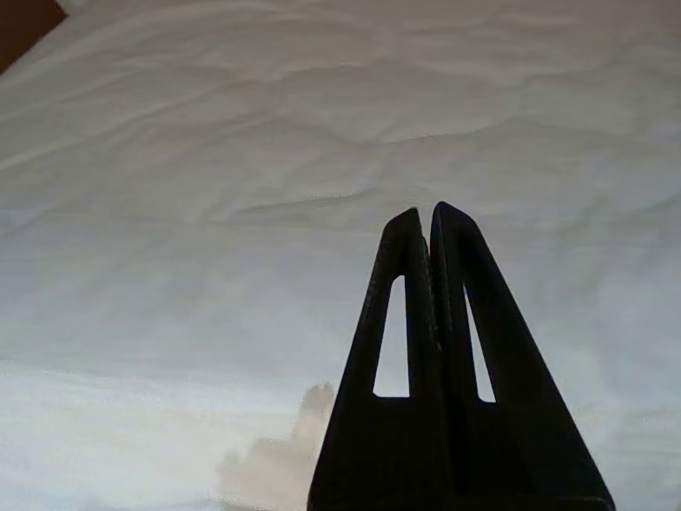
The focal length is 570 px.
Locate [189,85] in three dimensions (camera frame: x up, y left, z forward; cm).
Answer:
(20.2, 17.9, 68.3)

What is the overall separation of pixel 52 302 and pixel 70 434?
0.340 ft

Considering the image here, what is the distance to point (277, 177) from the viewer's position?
21.27 inches

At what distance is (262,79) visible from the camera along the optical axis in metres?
0.69

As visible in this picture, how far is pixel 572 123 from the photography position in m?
0.58

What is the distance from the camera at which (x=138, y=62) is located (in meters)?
0.73

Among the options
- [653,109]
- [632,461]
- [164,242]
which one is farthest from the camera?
[653,109]

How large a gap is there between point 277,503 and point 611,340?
27.5cm

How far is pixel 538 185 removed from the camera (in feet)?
1.67

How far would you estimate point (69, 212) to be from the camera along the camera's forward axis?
52.7 cm

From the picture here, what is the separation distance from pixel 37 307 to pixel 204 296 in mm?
134

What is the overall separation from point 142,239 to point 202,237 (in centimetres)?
5.4

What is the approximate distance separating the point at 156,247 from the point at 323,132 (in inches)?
8.41

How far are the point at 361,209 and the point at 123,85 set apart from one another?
0.37 m

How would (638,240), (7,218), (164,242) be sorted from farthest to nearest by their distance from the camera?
(7,218) → (164,242) → (638,240)

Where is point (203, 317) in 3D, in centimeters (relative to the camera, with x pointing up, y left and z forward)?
(-4.7, 10.3, 43.6)

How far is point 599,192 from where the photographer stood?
495 millimetres

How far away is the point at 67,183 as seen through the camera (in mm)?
559

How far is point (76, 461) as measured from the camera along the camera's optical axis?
1.523ft

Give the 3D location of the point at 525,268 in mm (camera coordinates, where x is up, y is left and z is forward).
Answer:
(-10, -147, 439)

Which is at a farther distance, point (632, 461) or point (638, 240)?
point (638, 240)

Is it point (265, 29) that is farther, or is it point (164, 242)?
point (265, 29)

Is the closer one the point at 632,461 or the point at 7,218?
the point at 632,461
